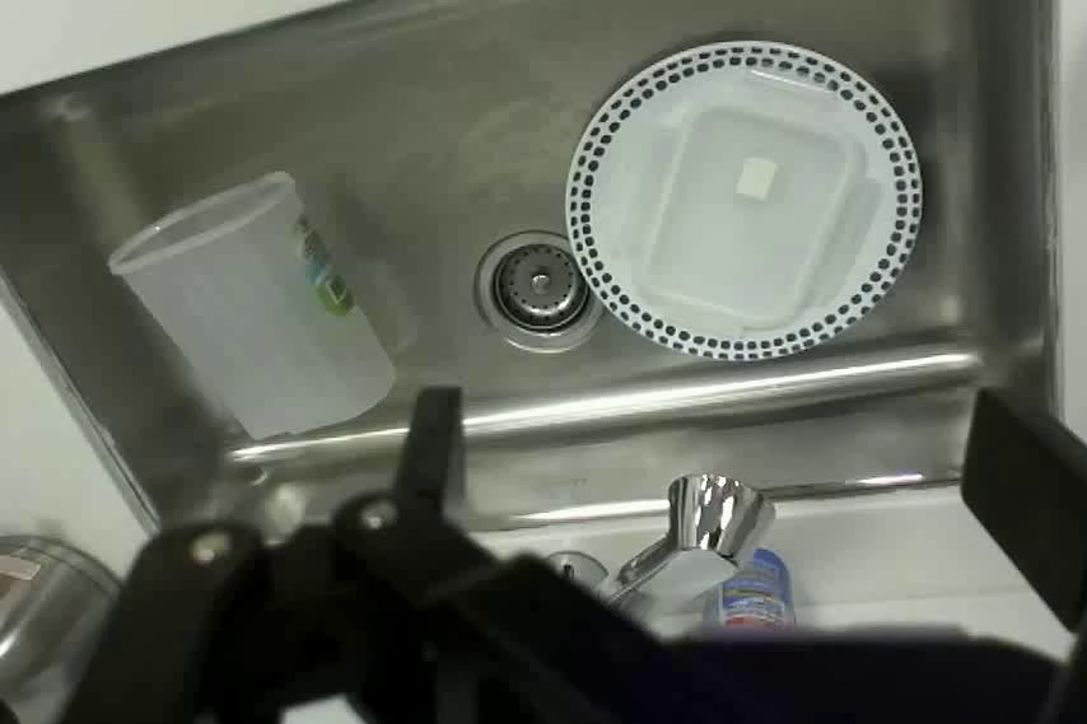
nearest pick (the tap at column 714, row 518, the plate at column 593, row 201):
the tap
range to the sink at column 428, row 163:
0.764 m
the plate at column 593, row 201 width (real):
0.268 m
